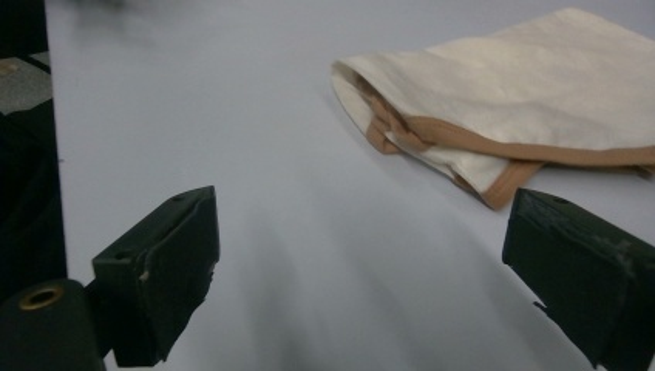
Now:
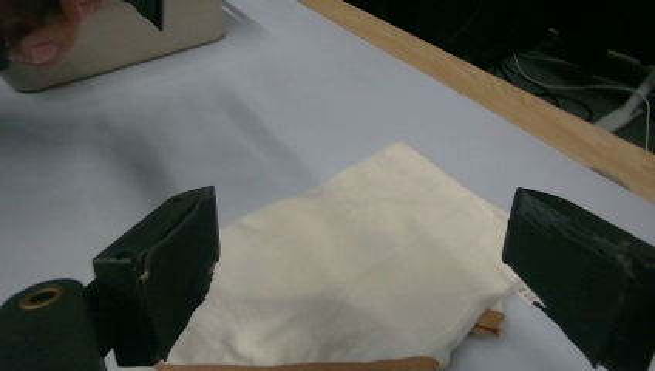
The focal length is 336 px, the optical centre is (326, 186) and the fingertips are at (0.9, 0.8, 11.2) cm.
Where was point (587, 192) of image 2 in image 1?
out of view
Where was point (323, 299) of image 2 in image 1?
[533, 106]
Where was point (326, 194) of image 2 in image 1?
[507, 37]
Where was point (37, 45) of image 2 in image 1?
out of view
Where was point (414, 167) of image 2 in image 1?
[592, 26]
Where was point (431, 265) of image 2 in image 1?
[638, 93]
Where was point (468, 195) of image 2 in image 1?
out of view
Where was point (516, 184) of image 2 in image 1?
out of view
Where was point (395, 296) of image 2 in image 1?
[607, 110]
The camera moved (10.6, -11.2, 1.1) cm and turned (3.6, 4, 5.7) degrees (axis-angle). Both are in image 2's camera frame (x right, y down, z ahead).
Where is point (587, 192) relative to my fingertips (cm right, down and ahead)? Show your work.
Match in image 1: out of view, so can't triangulate
Depth by eye ≈ 26.4 cm
Right of the camera ≈ 20.8 cm
Down from the camera ≈ 0.5 cm
Offset = (right, down, depth) - fingertips = (20.8, 0.5, 26.4) - (0.9, 0.8, 11.2) = (19.9, -0.3, 15.2) cm
Between the fingers? no
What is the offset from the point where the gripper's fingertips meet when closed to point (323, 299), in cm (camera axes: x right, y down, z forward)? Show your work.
Match in image 1: (533, 106)
Lens distortion: small
With the camera's turn undone = (533, 106) rotated by (-3.6, -4, -5.7) degrees = (492, 113)
Disparity in y = 113 - 299 = -186 px
Pixels from centre = 113 - 186 = -73 px
Depth = (focal length · move down - pixels from centre · move ahead) / disparity = (336 · (-11.2) - (-73) · 1.1) / (-186) = (-3763.2 - (-80.3)) / (-186) = -3682.9 / (-186) = 19.8 cm
Right of the camera = (x - centre x) · depth / focal length = (323 - 326) · 19.8 / 336 = -0.2 cm
Down from the camera = (y - centre y) · depth / focal length = (299 - 186) · 19.8 / 336 = 6.7 cm
Offset = (right, down, depth) - fingertips = (-0.2, 6.7, 19.8) - (0.9, 0.8, 11.2) = (-1.1, 5.9, 8.6) cm
Between the fingers? no
